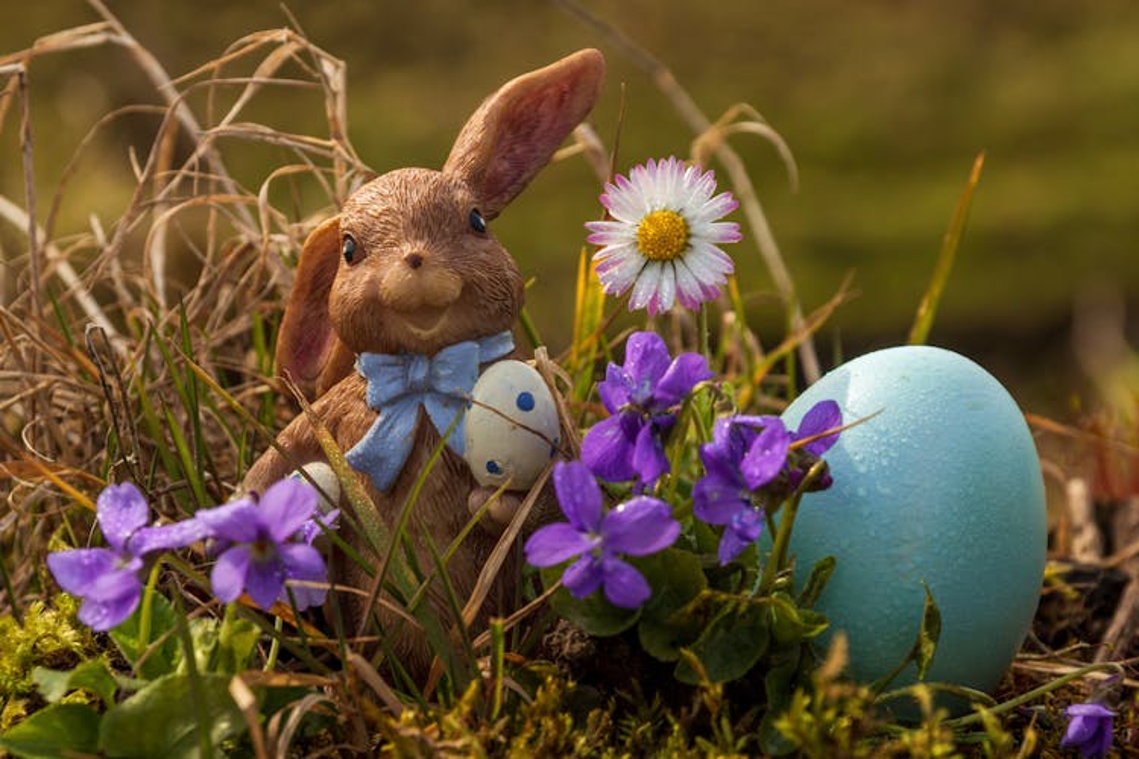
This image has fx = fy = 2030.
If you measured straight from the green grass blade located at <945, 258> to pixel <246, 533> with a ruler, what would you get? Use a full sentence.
The 3D distance between the green grass blade located at <945, 258> and pixel <246, 533> comes to 169 millimetres.
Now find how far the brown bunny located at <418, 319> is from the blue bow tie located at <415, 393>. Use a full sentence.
Measured point to point, the blue bow tie located at <415, 393> and the brown bunny located at <418, 319> are 11 millimetres apart.
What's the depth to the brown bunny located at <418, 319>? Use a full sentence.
The camera depth at the brown bunny located at <418, 319> is 295 millimetres.
